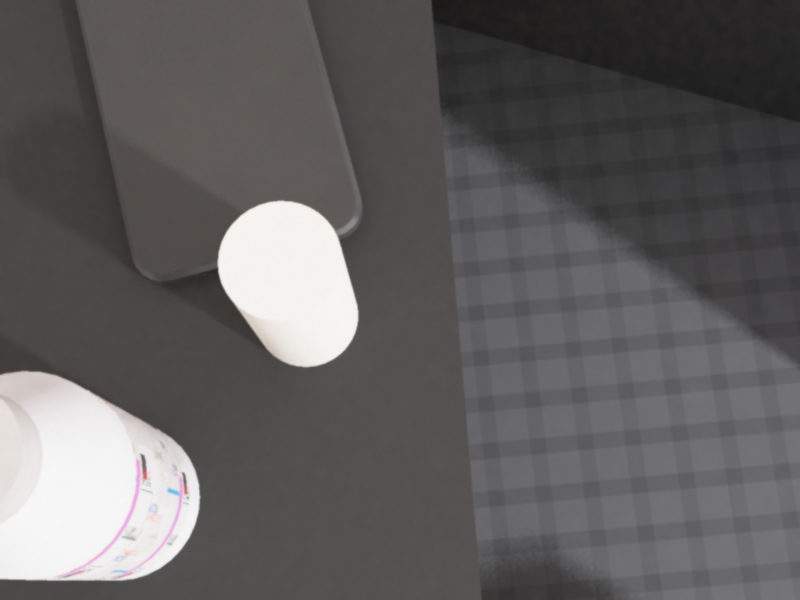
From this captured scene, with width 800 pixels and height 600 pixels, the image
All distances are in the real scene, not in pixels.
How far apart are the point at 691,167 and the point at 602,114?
0.178ft

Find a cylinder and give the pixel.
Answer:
(290, 282)

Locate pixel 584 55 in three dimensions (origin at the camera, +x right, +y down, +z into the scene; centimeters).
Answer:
(9.7, -12.9, 61.4)

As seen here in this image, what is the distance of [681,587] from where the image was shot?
1.836 feet

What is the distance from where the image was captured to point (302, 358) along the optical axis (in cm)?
36.1

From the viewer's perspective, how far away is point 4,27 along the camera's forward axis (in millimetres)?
406

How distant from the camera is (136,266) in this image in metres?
0.377

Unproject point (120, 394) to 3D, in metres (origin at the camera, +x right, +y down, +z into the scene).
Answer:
(-0.090, 0.030, 0.374)

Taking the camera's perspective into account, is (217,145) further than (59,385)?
Yes

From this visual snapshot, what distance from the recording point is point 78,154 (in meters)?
0.394

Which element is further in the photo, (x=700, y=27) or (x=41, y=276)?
(x=700, y=27)

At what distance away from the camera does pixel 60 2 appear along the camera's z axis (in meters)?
0.407

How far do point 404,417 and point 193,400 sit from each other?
0.068 metres

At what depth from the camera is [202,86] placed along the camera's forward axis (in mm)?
389

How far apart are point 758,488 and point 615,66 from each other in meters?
0.229

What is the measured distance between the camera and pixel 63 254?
15.17 inches

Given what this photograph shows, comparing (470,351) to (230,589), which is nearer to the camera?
(230,589)

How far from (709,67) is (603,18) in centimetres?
6.1
